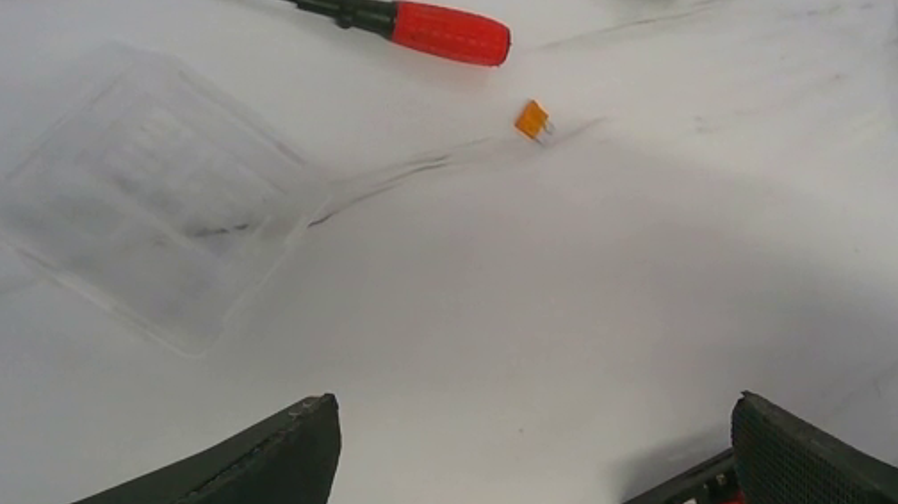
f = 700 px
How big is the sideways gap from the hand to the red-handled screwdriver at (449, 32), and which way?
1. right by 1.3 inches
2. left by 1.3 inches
2. left by 1.3 inches
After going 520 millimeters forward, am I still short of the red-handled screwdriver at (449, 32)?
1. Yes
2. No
2. No
